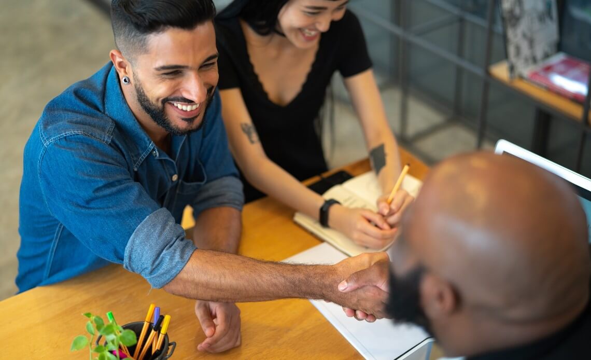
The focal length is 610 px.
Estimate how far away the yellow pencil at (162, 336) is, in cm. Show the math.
Opposite edges: (169, 314), (153, 354)
Actual size parallel to the image plane ≈ 7.5 cm
Size in the image = √((169 − 153)² + (354 − 314)²) = 43 px
Distance from the camera = focal length × actual size / size in the image = 610 × 7.5 / 43 = 106.4 cm
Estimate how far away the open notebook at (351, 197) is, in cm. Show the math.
Opposite edges: (408, 174), (349, 256)
Actual size parallel to the image plane ≈ 27.4 cm
Size in the image = √((408 − 349)² + (256 − 174)²) = 101 px
Distance from the camera = focal length × actual size / size in the image = 610 × 27.4 / 101 = 165.5 cm
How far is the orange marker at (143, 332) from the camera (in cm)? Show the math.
Opposite edges: (153, 303), (135, 359)
Actual size parallel to the image plane ≈ 10.6 cm
Size in the image = √((153 − 135)² + (359 − 303)²) = 59 px
Distance from the camera = focal length × actual size / size in the image = 610 × 10.6 / 59 = 109.6 cm
